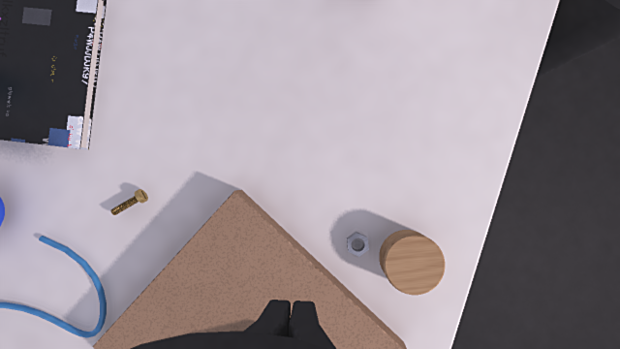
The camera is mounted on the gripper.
Range to the cylinder seen at (412, 262), in m? Answer: Looks like 0.247 m.
What distance is the nut seen at (362, 248) from the camera at, in m? Answer: I'd estimate 0.269 m.
Depth of the spot at pixel (381, 122) from the viewer, in m? Answer: 0.275 m, roughly.
distance from camera to the box seen at (242, 285), in m? Answer: The depth is 0.256 m.
What's the depth to the spot at pixel (552, 259), in m? Answer: That's 1.143 m.
Which one is closer up, the bolt seen at (129, 203) or the spot at pixel (591, 320)? Answer: The nearer one is the bolt seen at (129, 203).
